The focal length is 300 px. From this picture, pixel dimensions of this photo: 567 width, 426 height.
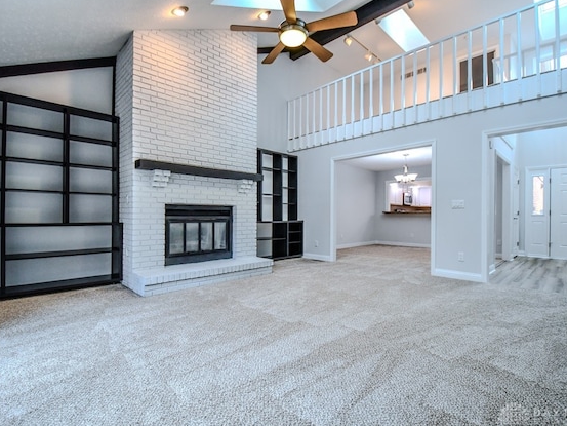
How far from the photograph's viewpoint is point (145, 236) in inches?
151

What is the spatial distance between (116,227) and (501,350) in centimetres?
436

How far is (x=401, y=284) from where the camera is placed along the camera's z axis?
3.97 meters

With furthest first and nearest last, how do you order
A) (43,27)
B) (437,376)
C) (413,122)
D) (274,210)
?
(274,210)
(413,122)
(43,27)
(437,376)

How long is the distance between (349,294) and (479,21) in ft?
20.7

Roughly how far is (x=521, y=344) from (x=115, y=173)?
4753mm

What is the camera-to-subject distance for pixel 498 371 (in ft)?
5.99

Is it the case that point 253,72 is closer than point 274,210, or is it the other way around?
point 253,72

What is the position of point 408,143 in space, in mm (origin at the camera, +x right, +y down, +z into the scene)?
(1999, -1115, 4811)

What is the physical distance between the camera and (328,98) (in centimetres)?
588

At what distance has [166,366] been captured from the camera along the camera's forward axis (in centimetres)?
186

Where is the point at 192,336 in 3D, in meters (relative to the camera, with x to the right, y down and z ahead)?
(-0.70, 0.95, 2.33)

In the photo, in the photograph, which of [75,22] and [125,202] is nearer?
[75,22]

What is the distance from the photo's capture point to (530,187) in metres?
6.77

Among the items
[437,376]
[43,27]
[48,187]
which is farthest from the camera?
[48,187]

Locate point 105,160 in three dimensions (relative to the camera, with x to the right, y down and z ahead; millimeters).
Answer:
(-2494, -731, 4215)

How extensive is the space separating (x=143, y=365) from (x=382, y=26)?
706 cm

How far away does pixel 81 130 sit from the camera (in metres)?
4.00

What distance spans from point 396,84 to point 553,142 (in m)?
3.82

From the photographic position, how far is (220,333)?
2.38m

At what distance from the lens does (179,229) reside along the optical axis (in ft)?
14.0

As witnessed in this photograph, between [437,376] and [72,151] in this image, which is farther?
[72,151]

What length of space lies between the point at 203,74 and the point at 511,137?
5.98 m
